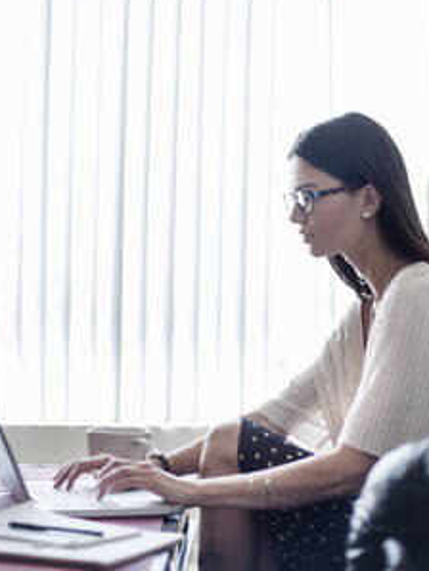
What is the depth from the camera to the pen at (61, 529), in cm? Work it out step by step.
Opposite edges: (8, 525), (103, 534)
Real span across the view: about 12.8 cm
Apparent span = sqrt((103 - 8)^2 + (534 - 525)^2) = 95 px
Focal length: about 920 px
Depth = focal length * real span / apparent span = 920 * 12.8 / 95 = 124.0 cm
